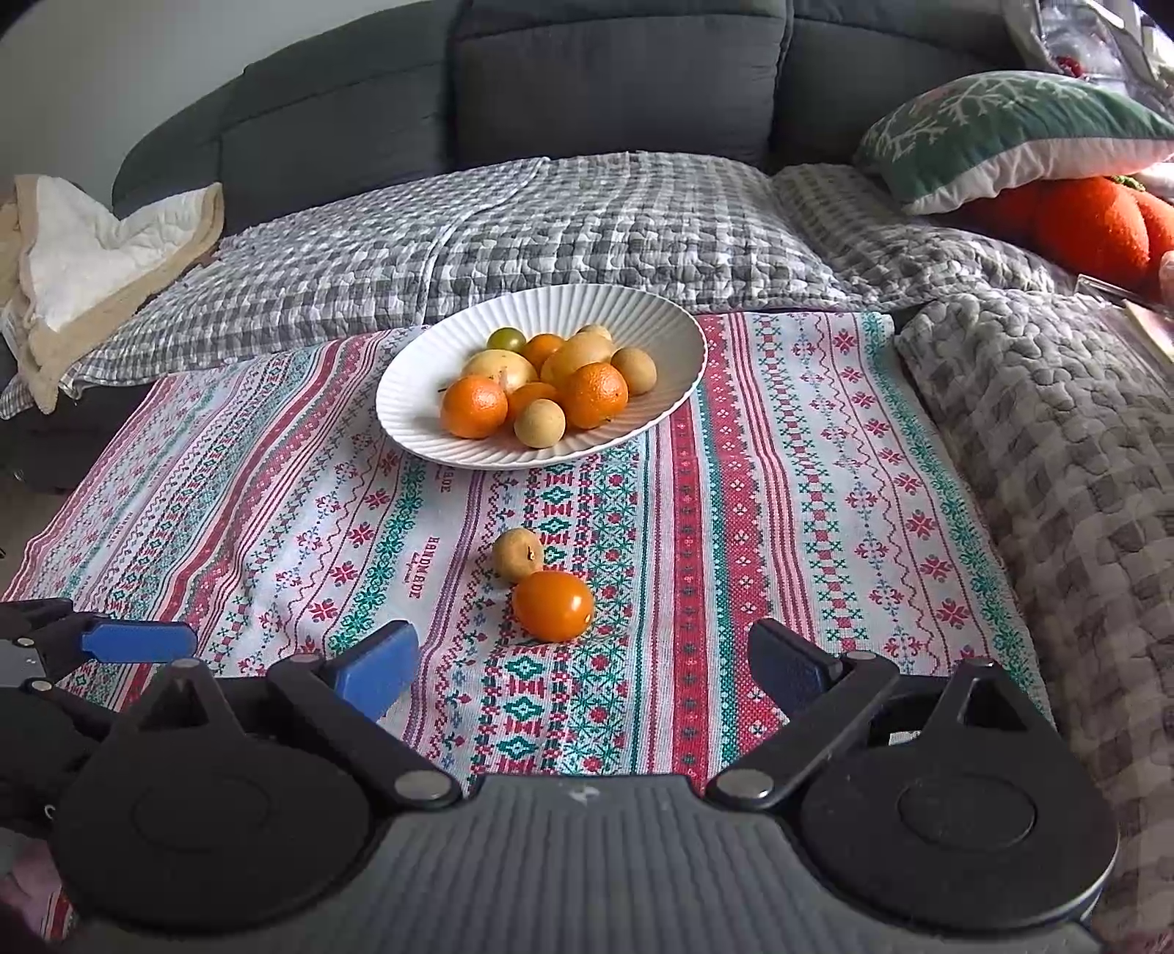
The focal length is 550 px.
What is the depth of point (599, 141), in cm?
74.4
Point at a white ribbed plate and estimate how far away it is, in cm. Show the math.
Pixel: (642, 319)
Endpoints: (376, 409), (705, 344)
Span in the image = sqrt((705 - 376)**2 + (409 - 344)**2) = 335 px
Actual span ~ 20.5 cm
Depth = focal length * actual span / span in the image = 550 * 20.5 / 335 = 33.7 cm
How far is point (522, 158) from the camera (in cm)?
79.4
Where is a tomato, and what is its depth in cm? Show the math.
Pixel: (552, 601)
Endpoints: (513, 606), (593, 606)
Span in the image = 593 - 513 = 80 px
Actual span ~ 3.5 cm
Depth = focal length * actual span / span in the image = 550 * 3.5 / 80 = 24.1 cm
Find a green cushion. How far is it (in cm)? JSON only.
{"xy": [976, 137], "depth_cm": 31.3}
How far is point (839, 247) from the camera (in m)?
0.45
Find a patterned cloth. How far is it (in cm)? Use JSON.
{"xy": [1029, 422], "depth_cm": 23.0}
